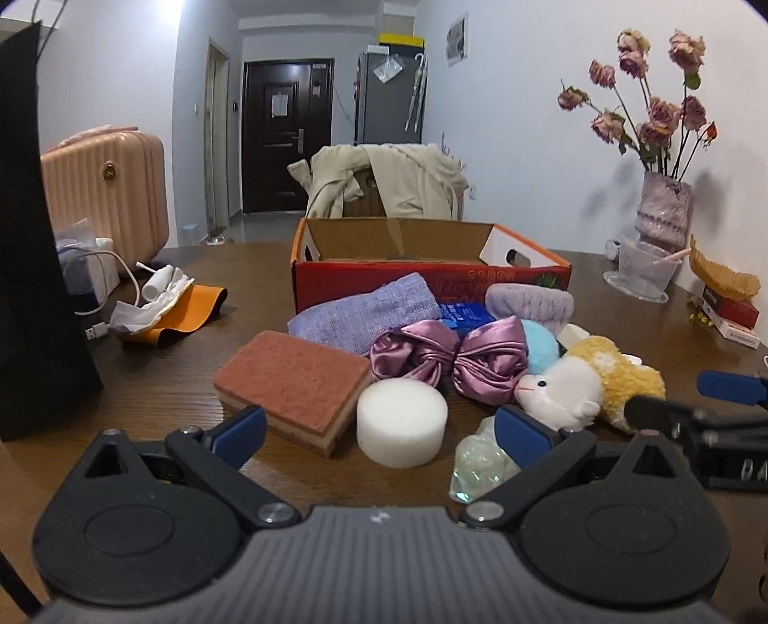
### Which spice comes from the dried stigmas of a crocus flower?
Saffron

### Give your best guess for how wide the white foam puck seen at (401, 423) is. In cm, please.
Roughly 5.6 cm

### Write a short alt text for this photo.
A robot gripper faces a wooden table holding soft household items in front of an open cardboard box.

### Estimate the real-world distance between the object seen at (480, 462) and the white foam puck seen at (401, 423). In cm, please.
Roughly 5.5 cm

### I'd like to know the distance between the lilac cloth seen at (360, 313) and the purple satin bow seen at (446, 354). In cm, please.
Roughly 8.3 cm

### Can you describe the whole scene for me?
A black gripper with blue pads reaches over a dark wooden table with a sponge, folded cloths, a shiny bow and a plush toy in front of an open red box. A vase of dried-looking pink roses stands on the right, and a pink suitcase is on the left. Behind the table are a chair draped with a cream garment, a refrigerator and a dark door.

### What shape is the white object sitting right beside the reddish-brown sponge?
A short cylinder

